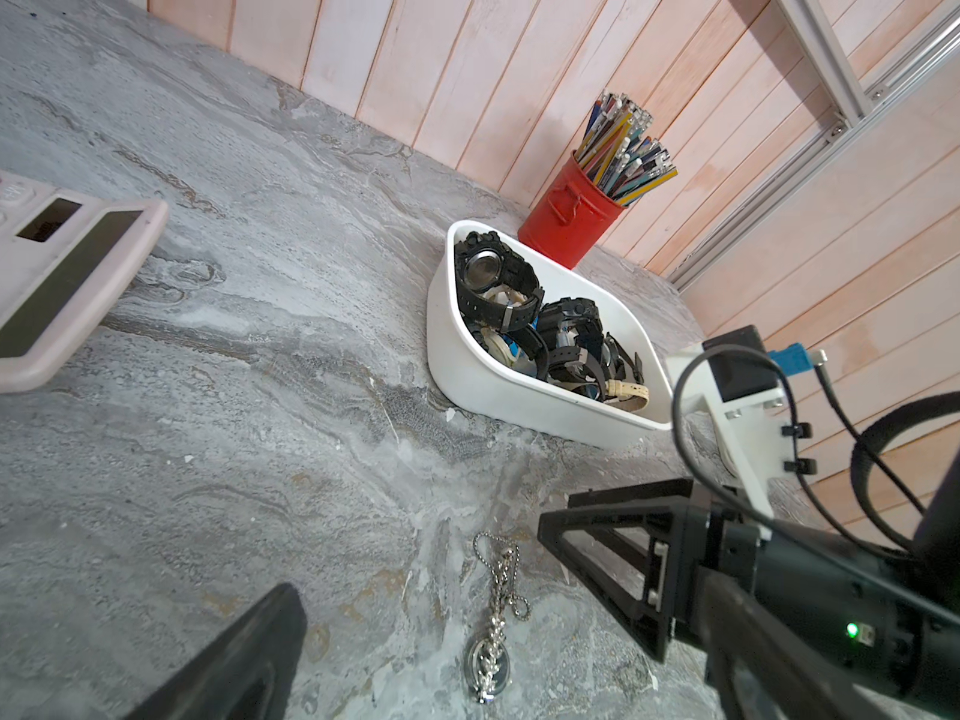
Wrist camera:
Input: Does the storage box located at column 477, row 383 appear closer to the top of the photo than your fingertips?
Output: yes
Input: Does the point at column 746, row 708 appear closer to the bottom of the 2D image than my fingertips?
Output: yes
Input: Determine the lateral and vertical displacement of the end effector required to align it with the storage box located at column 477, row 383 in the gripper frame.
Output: 1.6 cm left and 4.7 cm down
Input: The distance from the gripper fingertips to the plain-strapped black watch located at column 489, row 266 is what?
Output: 27.0 cm
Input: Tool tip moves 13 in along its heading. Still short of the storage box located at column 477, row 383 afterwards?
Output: no
